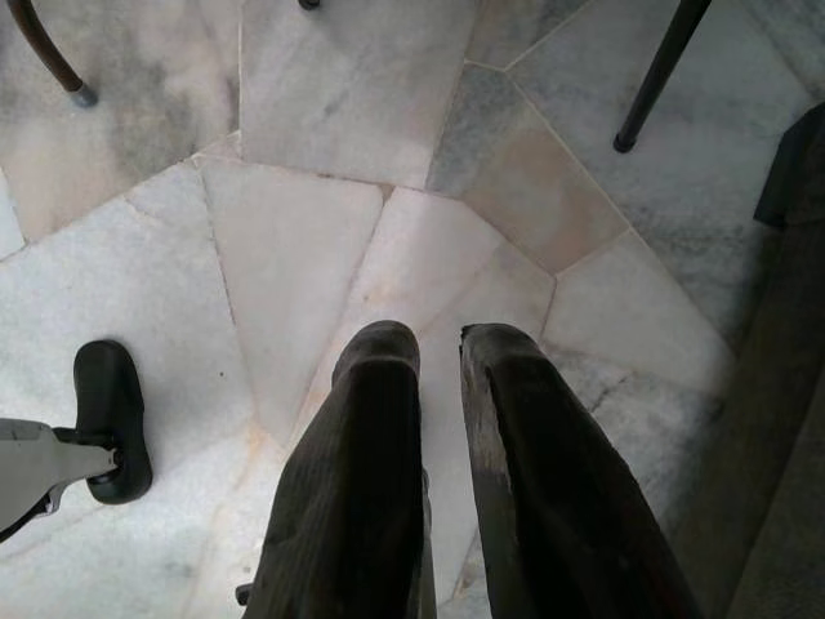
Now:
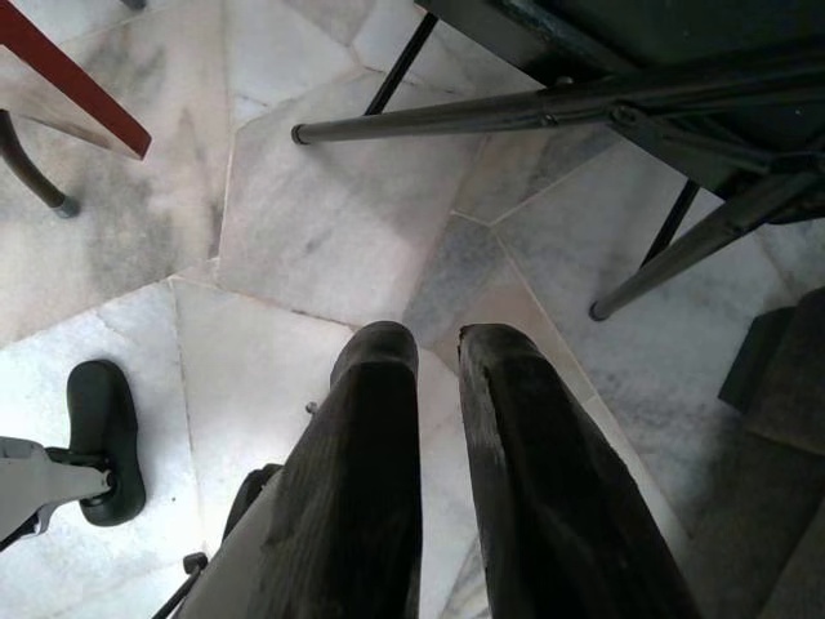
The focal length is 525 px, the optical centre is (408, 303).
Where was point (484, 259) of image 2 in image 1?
[502, 105]
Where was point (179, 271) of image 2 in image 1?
[202, 148]
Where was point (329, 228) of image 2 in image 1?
[345, 91]
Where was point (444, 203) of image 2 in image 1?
[456, 53]
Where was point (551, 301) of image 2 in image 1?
[574, 139]
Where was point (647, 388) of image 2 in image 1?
[681, 217]
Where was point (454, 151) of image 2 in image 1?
[460, 1]
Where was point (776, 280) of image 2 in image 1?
[802, 94]
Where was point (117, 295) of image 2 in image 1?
[144, 179]
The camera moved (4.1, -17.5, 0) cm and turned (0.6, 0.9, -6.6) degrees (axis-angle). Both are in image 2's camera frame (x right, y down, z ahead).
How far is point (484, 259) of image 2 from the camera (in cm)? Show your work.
Same point in image 1: (502, 105)
Lens distortion: small
Without the rotation = (502, 105) rotated by (-0.6, -0.9, 6.6) degrees = (515, 123)
Parallax in y = 123 − 259 = -136 px
Pixels from centre = 123 − 303 = -180 px
Depth = (focal length × move down − pixels from centre × move ahead) ÷ parallax = (525 × (-17.5) − (-180) × 0) ÷ (-136) = (-9187.5 − 0) ÷ (-136) = -9187.5 ÷ (-136) = 67.6 cm
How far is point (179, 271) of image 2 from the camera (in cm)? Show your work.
Same point in image 1: (202, 148)
Lens distortion: small
Without the rotation = (202, 148) rotated by (-0.6, -0.9, 6.6) degrees = (212, 130)
Parallax in y = 130 − 271 = -141 px
Pixels from centre = 130 − 303 = -173 px
Depth = (focal length × move down − pixels from centre × move ahead) ÷ parallax = (525 × (-17.5) − (-173) × 0) ÷ (-141) = (-9187.5 − 0) ÷ (-141) = -9187.5 ÷ (-141) = 65.2 cm
